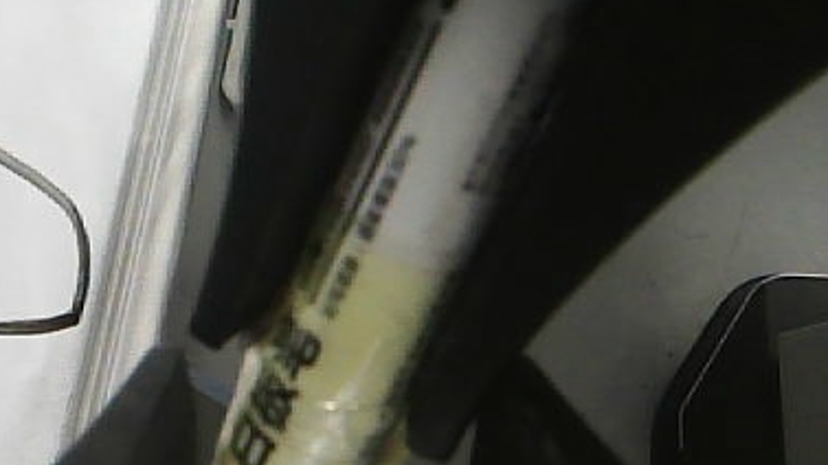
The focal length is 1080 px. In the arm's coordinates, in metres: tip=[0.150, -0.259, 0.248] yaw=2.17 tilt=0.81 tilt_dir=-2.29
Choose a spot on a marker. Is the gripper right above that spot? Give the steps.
Marker: at (312, 428)
Going straight down, the gripper lands at: (338, 430)
Gap right in the picture ≈ 0.000 m
Gap up in the picture ≈ -0.001 m
Picture right, in the arm's axes = (cos(yaw), sin(yaw)) = (cos(2.17), sin(2.17)) = (-0.564, 0.826)
Picture up, in the arm's axes = (-sin(yaw), cos(yaw)) = (-0.826, -0.564)
Move = gap right · picture right + gap up · picture up = 0.000 · (-0.564, 0.826) + (-0.001) · (-0.826, -0.564) = (0.001, 0.001) m
Goal = tip + move = (0.150, -0.259) + (0.001, 0.001) = (0.151, -0.258) m
Length of the move = √(0.001² + 0.001²) = 0.001 m
Lined up (within 0.02 m)? 0.001 < 0.02, so yes
